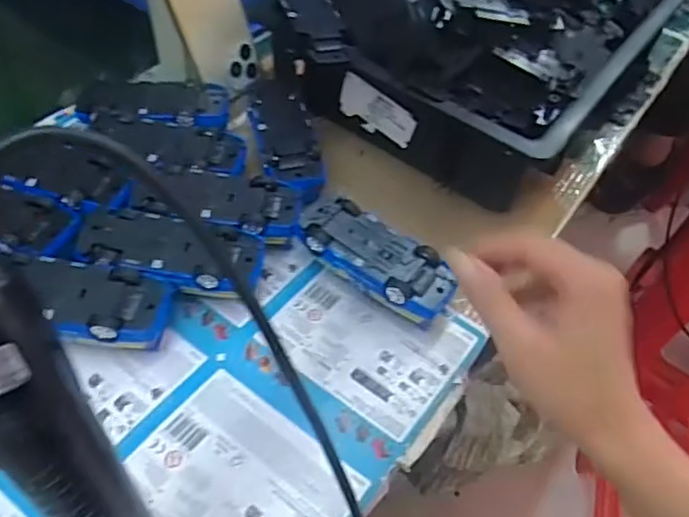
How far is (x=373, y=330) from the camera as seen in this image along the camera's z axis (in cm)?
46.2

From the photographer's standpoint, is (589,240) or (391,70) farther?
(589,240)

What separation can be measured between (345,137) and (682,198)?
130.4cm

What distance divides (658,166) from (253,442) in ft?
5.049

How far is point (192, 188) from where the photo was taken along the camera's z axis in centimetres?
48.7

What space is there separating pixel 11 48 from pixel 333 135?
0.561 metres

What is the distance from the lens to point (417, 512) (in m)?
1.035

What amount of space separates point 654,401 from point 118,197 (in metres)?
1.061

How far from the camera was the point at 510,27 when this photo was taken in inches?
20.36

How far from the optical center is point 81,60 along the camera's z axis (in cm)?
82.9

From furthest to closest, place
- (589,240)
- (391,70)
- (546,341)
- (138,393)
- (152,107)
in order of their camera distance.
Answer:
1. (589,240)
2. (152,107)
3. (391,70)
4. (138,393)
5. (546,341)

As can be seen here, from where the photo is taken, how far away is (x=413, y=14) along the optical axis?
525 millimetres

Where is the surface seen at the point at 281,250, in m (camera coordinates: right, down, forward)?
(-0.051, -0.007, 0.502)

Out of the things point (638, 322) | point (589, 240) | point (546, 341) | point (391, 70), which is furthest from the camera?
point (589, 240)

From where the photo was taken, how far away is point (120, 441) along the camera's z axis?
39.9cm

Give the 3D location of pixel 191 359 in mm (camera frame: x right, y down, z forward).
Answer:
(-109, 72, 440)

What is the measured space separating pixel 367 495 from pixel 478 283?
0.510 ft

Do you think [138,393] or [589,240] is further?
[589,240]

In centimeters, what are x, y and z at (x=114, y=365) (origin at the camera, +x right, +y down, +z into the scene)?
(-16.0, 7.4, 43.3)

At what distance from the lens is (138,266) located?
0.439 meters

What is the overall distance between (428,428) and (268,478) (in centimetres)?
11.1

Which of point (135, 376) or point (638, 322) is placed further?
point (638, 322)

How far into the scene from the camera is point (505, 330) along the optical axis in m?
0.329
